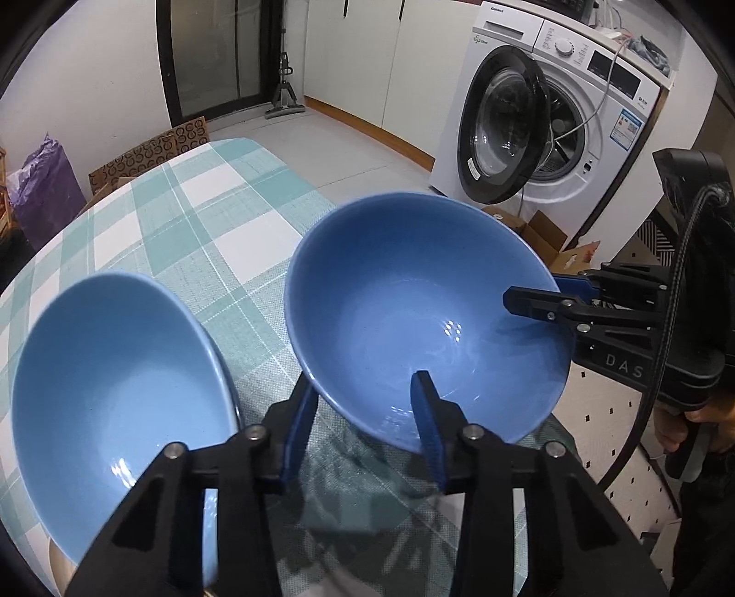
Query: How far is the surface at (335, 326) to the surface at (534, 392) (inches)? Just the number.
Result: 5.1
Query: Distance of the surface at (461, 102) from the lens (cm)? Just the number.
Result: 75.0
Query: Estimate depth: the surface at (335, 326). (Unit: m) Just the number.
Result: 0.172
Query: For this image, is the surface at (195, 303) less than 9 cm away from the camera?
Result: no
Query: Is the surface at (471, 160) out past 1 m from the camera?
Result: no
